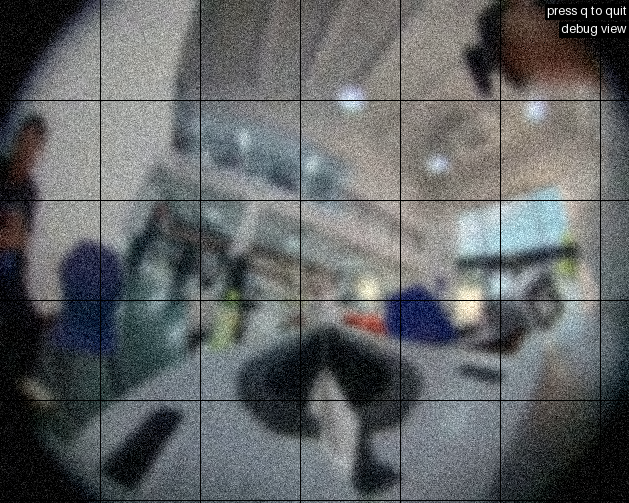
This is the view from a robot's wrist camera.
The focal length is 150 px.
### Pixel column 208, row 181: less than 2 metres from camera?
nope

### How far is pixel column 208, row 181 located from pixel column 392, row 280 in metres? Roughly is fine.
6.3

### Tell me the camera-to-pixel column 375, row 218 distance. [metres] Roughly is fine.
4.2

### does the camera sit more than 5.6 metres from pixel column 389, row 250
nope

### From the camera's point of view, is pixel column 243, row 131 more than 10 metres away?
nope

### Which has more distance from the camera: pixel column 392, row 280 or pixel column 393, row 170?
pixel column 392, row 280

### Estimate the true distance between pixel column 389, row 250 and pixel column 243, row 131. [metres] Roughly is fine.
6.5

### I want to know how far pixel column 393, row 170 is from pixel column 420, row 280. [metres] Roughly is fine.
3.8

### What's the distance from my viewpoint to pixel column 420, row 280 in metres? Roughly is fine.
4.2

